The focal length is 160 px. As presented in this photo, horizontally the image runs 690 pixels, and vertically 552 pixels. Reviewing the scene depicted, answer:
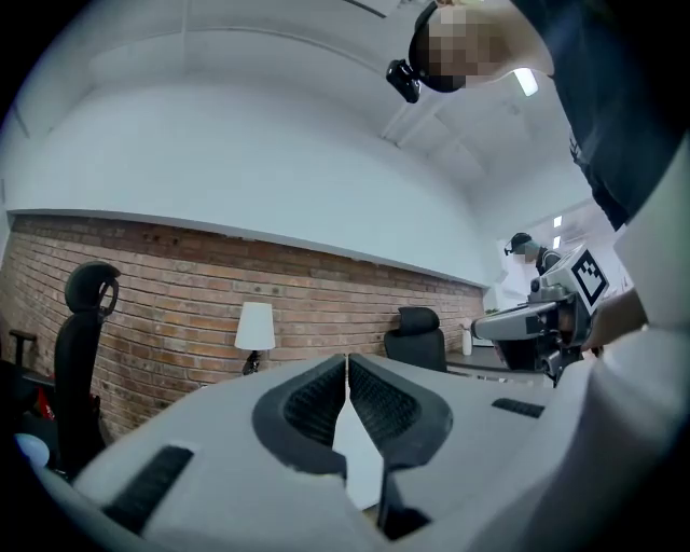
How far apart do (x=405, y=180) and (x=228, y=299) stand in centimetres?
159.2

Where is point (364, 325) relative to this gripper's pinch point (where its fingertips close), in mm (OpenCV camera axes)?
(96, 241, 818)

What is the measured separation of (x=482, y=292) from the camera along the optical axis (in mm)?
1967

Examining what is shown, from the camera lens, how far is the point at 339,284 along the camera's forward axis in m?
0.911

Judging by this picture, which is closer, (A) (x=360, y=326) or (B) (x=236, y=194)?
(B) (x=236, y=194)

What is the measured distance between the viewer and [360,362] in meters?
0.094

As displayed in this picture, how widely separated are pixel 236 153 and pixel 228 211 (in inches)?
15.14

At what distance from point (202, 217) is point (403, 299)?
124.9cm

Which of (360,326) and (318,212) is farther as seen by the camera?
(360,326)

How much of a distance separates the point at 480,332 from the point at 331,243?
2.345 ft

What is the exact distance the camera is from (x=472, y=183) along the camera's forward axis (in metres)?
2.182

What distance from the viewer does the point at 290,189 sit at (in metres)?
0.748

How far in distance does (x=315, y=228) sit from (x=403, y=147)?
1.692 meters

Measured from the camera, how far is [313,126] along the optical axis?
0.950 m

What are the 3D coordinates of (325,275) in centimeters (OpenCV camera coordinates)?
(-12.1, 0.2, 88.1)

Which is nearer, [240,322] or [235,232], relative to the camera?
[240,322]

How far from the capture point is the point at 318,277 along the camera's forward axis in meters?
0.861

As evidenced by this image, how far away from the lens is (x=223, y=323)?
1.939 feet

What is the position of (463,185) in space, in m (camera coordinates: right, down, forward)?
(2.037, -1.572, 2.289)

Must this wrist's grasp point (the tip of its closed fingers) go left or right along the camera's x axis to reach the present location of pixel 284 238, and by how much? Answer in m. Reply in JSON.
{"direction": "left", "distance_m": 0.297}

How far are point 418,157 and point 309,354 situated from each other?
231.5 centimetres

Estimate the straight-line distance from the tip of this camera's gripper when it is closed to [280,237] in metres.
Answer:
0.698

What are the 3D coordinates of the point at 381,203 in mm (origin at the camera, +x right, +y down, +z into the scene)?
(232, -494, 1047)

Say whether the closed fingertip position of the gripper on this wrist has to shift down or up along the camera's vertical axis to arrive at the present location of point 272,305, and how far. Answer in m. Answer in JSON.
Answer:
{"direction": "down", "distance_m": 0.090}

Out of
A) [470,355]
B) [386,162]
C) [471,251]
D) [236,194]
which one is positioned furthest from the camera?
[471,251]

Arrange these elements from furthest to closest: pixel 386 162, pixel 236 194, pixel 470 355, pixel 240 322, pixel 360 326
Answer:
pixel 386 162 → pixel 470 355 → pixel 360 326 → pixel 236 194 → pixel 240 322

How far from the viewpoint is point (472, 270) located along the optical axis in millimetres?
1580
